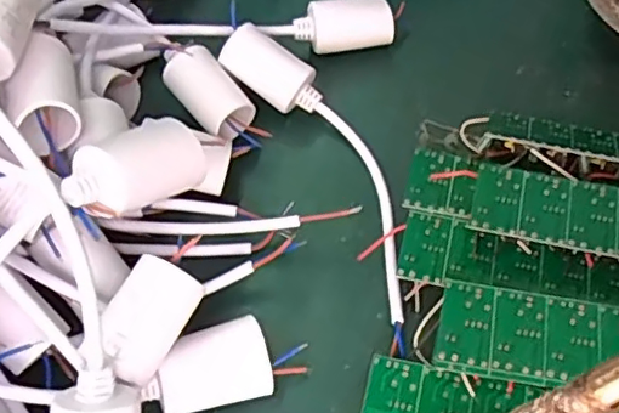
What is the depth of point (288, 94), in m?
0.319
